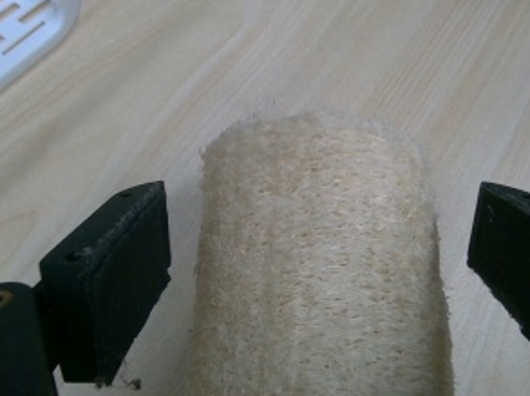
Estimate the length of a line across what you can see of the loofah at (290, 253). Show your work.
True span ≈ 5.4 cm
Opposite edges: (199, 253), (436, 255)
Span in the image = √((436 - 199)² + (255 - 253)²) = 237 px
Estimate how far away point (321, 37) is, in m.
0.18
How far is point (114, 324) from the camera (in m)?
0.07
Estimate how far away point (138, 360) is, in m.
0.12
